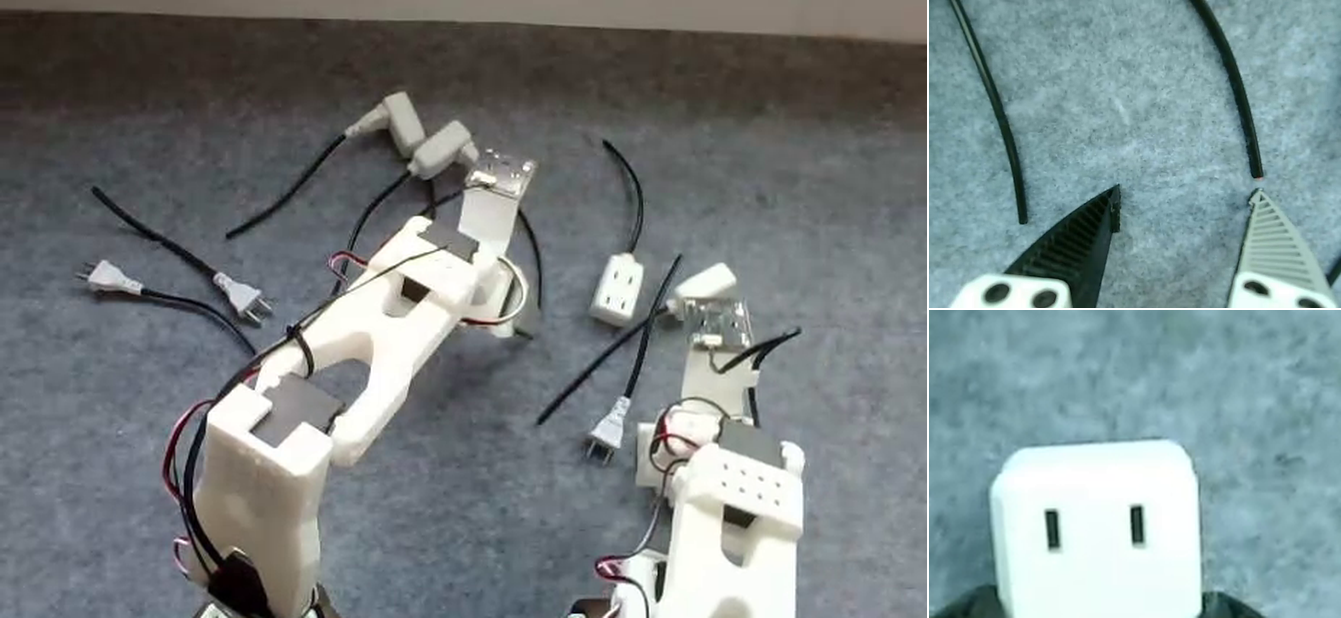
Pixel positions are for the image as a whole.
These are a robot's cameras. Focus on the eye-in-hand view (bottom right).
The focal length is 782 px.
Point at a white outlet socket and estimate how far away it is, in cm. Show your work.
Position in the image: (1098, 551)
Endpoints: (1006, 614), (1200, 602)
Span in the image = sqrt((1200 - 1006)^2 + (614 - 602)^2) = 194 px
True span ≈ 2.8 cm
Distance = focal length * true span / span in the image = 782 * 2.8 / 194 = 11.3 cm
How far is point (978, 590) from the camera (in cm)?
11.9
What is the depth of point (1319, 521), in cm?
13.1
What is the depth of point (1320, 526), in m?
0.13
